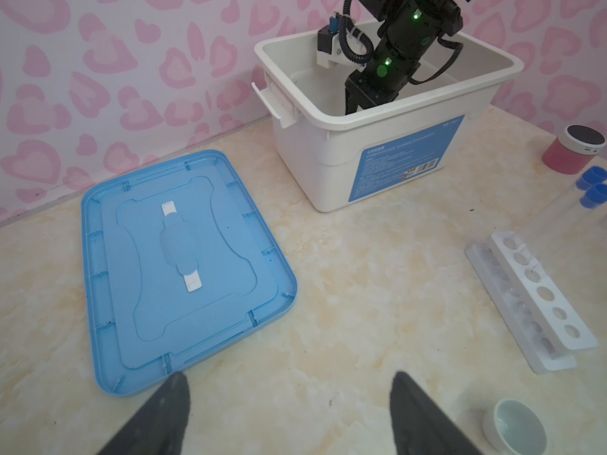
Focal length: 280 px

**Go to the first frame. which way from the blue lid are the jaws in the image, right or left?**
Right.

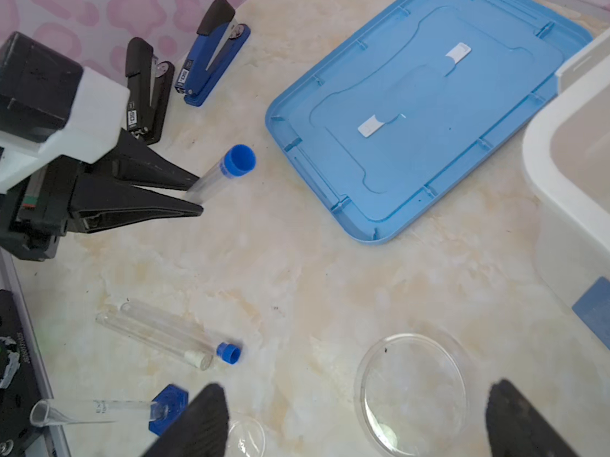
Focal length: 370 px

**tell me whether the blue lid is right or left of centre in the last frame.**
Right.

